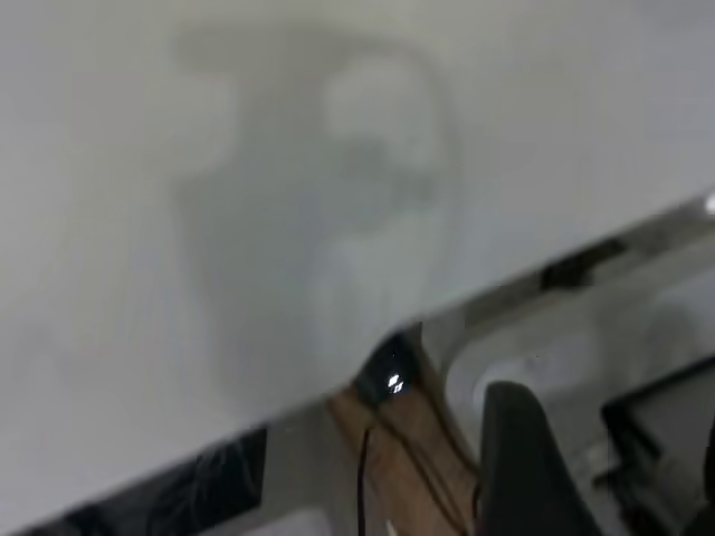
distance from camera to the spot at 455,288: 48.4 centimeters
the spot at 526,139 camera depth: 45.6 centimeters
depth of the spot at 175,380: 48.5 centimeters
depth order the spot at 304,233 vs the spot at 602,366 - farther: the spot at 602,366
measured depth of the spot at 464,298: 48.9 centimeters
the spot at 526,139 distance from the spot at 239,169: 19.0 centimeters
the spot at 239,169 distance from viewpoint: 44.5 centimeters
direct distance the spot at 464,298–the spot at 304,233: 12.3 centimeters
